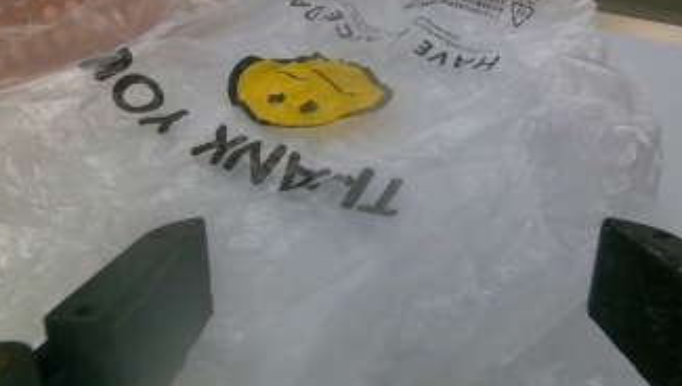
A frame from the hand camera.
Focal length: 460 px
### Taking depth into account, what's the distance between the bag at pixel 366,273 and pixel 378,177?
0.058 m

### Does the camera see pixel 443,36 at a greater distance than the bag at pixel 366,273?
yes

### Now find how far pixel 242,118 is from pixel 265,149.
0.038 m

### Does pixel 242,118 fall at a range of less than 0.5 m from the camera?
yes

